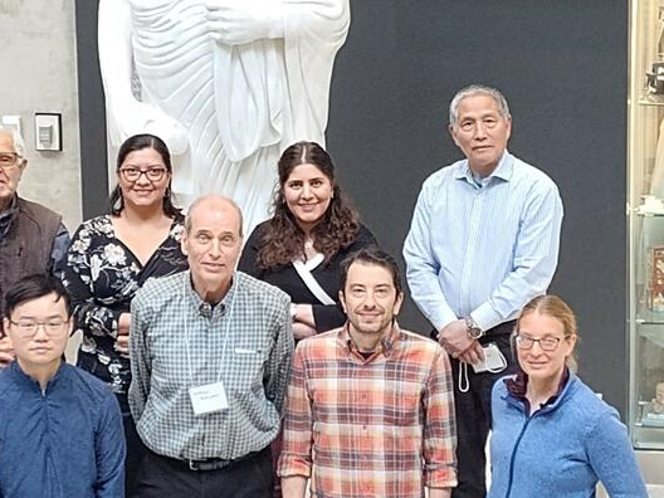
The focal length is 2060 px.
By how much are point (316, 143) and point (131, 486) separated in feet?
3.27

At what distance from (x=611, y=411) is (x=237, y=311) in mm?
918

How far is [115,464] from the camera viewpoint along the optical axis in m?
4.91

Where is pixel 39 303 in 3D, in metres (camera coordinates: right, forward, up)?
(-0.68, 4.76, -0.13)

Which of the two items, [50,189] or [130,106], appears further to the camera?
[50,189]

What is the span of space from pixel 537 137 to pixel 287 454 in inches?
104

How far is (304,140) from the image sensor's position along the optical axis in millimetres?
5685

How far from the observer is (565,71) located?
23.9ft

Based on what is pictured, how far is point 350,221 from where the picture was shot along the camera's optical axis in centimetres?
525

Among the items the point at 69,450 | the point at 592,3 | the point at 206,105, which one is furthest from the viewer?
the point at 592,3

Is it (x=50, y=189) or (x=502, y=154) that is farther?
(x=50, y=189)

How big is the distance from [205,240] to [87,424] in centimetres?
52

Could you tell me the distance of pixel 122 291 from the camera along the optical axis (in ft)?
17.1

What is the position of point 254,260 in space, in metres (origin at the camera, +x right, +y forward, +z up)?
(-0.20, 5.29, -0.03)

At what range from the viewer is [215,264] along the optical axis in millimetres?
4869

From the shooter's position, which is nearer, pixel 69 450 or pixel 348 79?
pixel 69 450

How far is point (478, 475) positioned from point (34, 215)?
1395 mm

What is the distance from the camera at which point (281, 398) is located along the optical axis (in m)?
5.07

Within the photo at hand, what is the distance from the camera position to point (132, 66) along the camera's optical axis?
5805 millimetres

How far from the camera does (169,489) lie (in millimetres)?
5014

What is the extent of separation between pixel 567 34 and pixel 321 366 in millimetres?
2697

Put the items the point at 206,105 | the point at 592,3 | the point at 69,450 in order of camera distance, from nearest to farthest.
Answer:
the point at 69,450 < the point at 206,105 < the point at 592,3

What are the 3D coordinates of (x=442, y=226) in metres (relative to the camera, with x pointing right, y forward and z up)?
(0.29, 5.53, 0.06)
